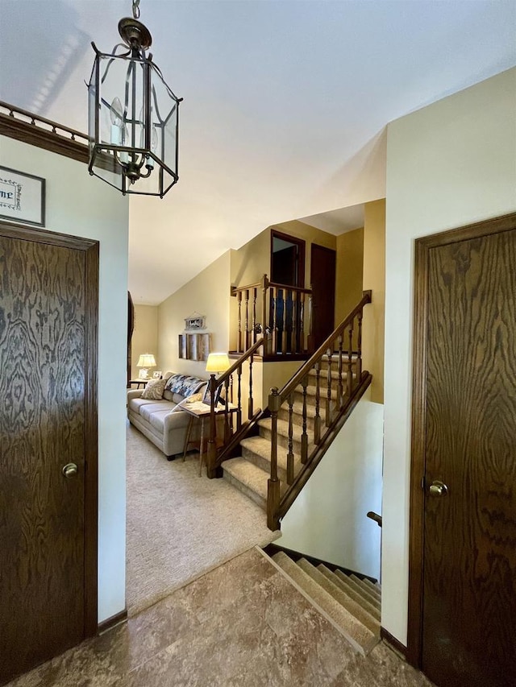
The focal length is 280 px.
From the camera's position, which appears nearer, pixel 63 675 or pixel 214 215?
pixel 63 675

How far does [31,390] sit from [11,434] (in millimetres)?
201

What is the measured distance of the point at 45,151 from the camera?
1.26 meters

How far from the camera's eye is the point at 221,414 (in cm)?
347

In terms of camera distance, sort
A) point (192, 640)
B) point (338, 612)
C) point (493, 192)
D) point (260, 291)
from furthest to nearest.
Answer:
point (260, 291)
point (338, 612)
point (192, 640)
point (493, 192)

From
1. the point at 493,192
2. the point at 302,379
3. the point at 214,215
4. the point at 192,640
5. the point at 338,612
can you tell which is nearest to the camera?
the point at 493,192

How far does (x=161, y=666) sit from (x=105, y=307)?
172cm

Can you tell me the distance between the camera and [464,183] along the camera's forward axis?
49.4 inches

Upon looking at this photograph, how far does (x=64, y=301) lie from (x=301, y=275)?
370 cm

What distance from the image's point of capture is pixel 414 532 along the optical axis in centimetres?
140

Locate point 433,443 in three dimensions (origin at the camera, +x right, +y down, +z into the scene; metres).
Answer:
(0.84, 0.48, 1.35)

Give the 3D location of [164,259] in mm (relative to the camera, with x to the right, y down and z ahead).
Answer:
(-1507, -1357, 4535)

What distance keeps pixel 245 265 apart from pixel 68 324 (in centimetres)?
320

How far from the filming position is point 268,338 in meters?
3.47

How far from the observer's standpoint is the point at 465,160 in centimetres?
125

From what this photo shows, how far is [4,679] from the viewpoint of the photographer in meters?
1.23

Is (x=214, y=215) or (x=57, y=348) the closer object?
(x=57, y=348)

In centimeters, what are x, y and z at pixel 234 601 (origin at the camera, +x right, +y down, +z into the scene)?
(-14, 150, 163)

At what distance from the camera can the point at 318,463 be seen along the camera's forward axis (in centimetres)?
259

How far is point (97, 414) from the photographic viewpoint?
141 centimetres

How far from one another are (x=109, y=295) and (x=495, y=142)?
1.88 m

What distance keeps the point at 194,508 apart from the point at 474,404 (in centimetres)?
234
